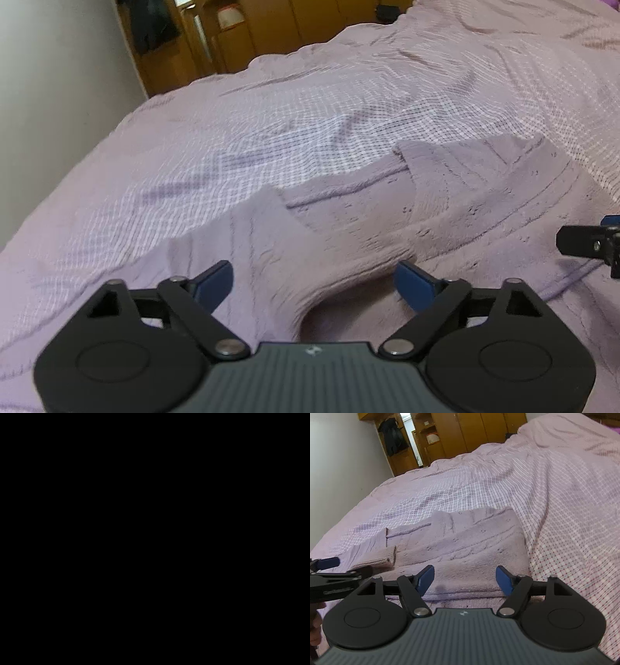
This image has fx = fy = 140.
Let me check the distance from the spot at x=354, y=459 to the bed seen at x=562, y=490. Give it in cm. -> 297 cm
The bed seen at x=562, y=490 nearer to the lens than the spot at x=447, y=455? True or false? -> true
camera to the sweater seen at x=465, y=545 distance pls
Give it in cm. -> 23 cm
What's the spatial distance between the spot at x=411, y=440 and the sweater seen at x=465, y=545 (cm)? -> 328 cm
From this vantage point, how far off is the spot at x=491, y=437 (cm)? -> 215 cm
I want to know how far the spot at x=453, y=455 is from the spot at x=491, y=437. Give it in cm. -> 78 cm
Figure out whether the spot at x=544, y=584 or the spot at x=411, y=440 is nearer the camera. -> the spot at x=544, y=584
